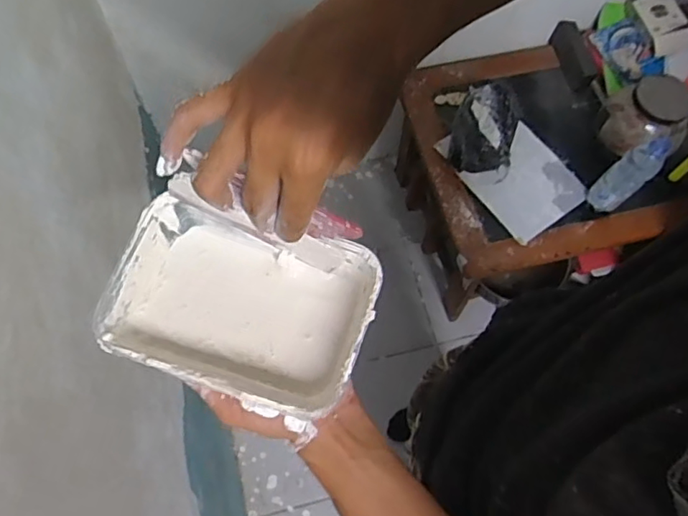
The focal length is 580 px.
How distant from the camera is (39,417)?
45.9cm

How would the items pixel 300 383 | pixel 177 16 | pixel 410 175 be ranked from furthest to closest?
pixel 410 175 > pixel 177 16 > pixel 300 383

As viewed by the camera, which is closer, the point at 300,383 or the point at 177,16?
the point at 300,383

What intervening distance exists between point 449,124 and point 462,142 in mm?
130

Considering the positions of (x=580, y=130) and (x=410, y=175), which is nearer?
(x=580, y=130)

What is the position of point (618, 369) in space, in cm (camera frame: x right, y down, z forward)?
(15.3, 6.2, 32.1)

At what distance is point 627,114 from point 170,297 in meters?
1.13

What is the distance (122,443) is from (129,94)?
70.8 cm

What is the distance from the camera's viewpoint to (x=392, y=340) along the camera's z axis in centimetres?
151.7

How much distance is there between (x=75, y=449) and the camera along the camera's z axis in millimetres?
516

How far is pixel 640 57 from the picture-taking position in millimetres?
1321

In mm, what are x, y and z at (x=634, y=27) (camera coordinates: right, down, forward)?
(685, -543, 1358)

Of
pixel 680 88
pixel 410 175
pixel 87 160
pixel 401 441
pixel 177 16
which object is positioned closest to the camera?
pixel 87 160

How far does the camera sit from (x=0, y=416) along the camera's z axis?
15.59 inches

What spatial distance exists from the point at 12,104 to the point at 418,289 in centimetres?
115.8

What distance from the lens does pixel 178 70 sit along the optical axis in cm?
114.5

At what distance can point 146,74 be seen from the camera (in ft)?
3.71

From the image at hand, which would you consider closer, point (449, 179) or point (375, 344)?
point (449, 179)

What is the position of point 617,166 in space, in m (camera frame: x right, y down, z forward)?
(0.543, -0.182, 1.145)

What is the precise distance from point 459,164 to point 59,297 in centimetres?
90.6

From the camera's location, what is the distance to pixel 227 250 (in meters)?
0.44

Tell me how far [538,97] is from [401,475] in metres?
1.07

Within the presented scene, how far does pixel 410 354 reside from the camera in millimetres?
1473
